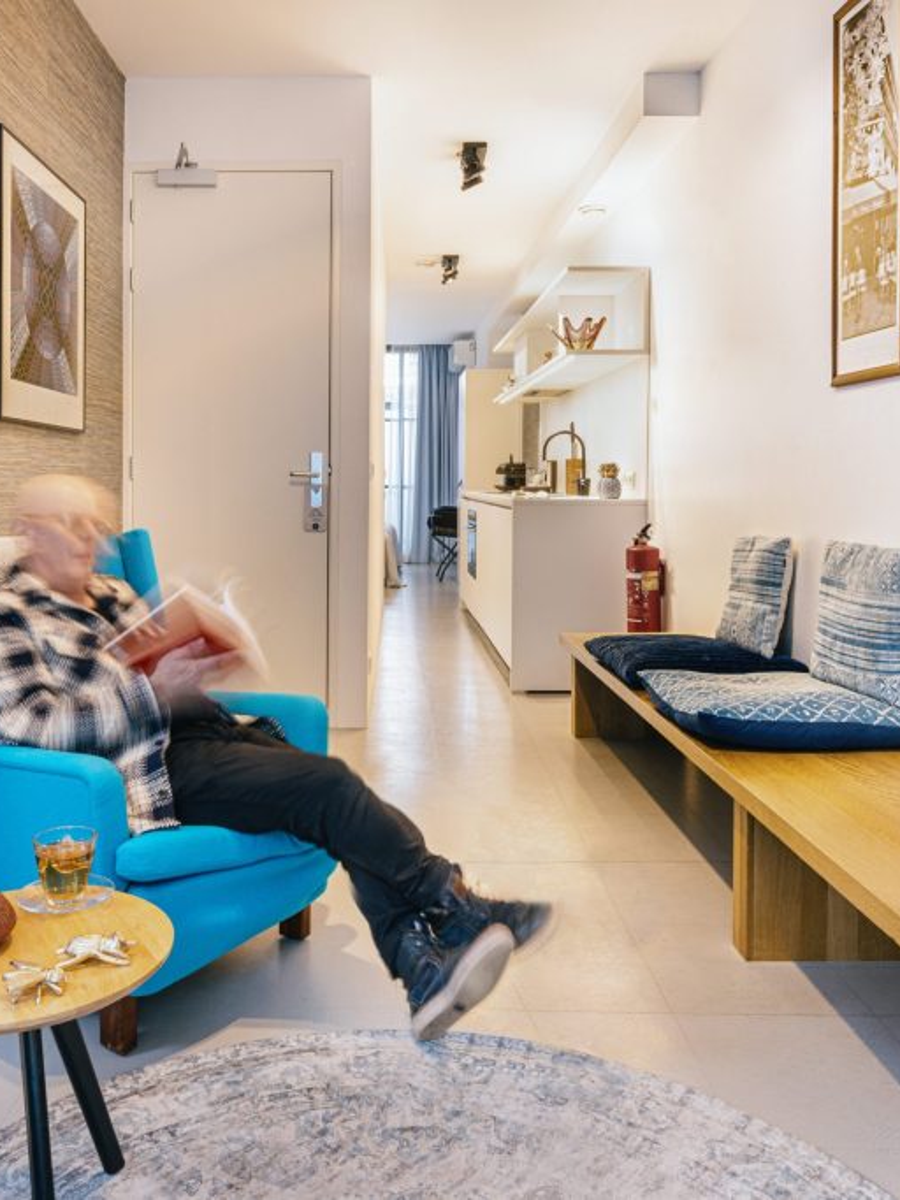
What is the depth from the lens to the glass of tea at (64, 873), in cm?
163.5
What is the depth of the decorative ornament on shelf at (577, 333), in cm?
601.2
